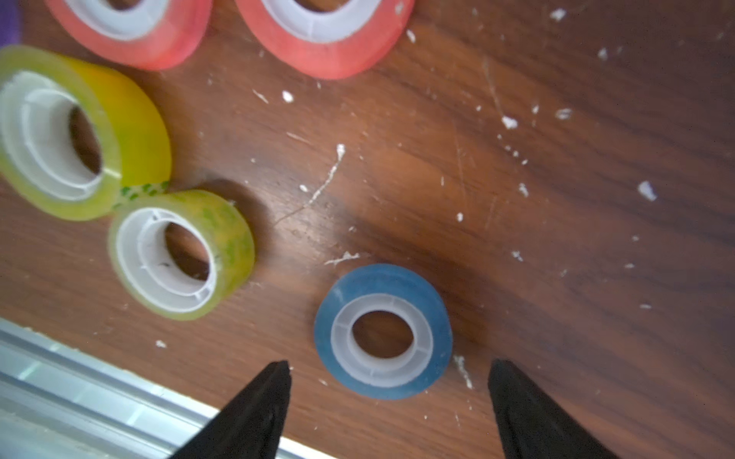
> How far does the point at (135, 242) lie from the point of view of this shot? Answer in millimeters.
94
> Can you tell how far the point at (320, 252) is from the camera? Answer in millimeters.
104
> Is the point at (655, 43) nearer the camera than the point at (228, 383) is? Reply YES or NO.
YES
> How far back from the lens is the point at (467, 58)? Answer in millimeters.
83
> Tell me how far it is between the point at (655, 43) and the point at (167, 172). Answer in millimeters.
170
